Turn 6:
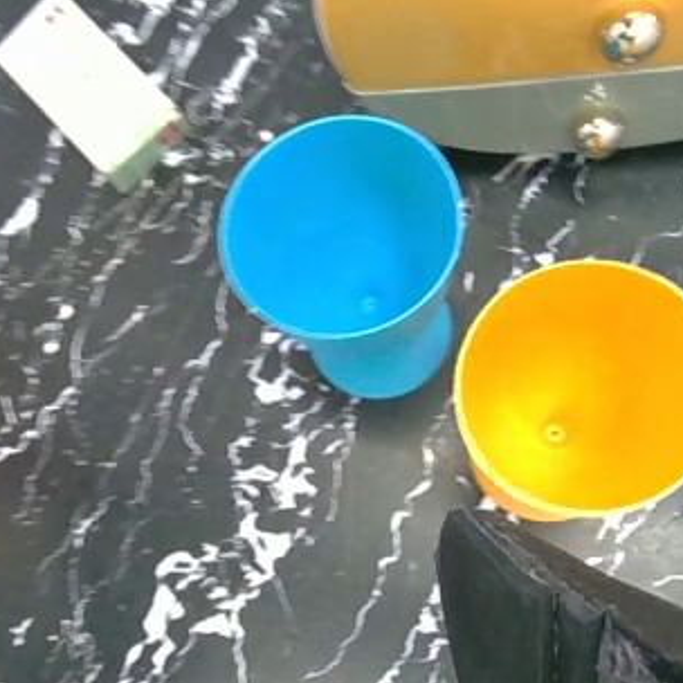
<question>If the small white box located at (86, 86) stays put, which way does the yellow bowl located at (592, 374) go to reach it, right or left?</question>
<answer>left</answer>
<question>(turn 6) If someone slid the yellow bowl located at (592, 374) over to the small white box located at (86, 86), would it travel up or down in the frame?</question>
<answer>up</answer>
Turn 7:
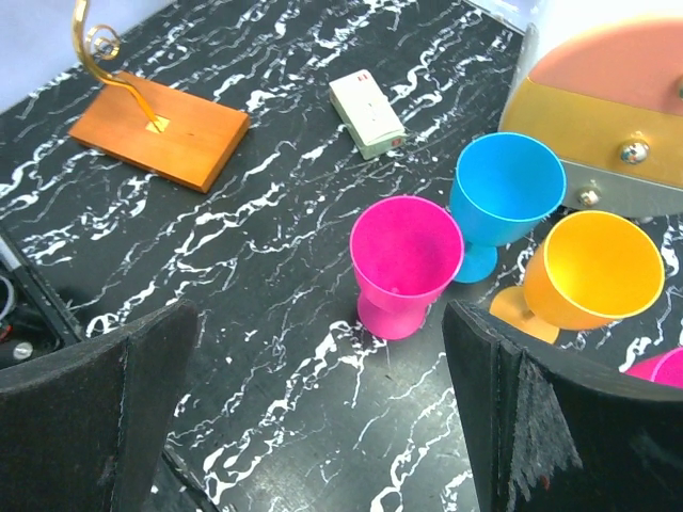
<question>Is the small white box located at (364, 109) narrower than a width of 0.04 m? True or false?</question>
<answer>false</answer>
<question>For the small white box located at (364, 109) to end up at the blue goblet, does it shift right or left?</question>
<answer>right</answer>
